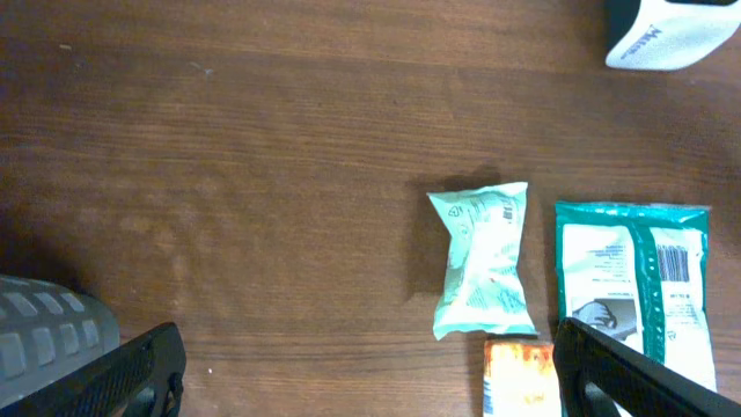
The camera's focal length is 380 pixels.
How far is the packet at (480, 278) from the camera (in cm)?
30.1
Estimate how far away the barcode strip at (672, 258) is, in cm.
33.5
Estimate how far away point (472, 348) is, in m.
0.318
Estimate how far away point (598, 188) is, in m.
0.345
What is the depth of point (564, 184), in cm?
34.3
